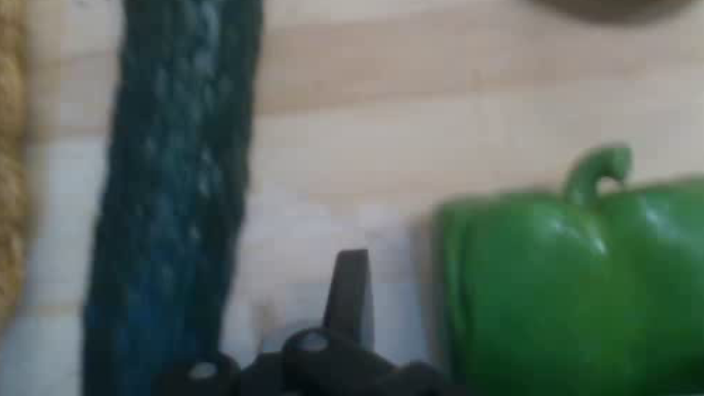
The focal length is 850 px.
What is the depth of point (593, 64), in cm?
23.1
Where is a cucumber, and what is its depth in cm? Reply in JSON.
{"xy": [187, 126], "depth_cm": 20.0}
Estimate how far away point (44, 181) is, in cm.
24.0
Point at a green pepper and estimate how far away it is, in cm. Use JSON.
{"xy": [596, 282], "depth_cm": 17.9}
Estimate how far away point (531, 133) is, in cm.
23.0
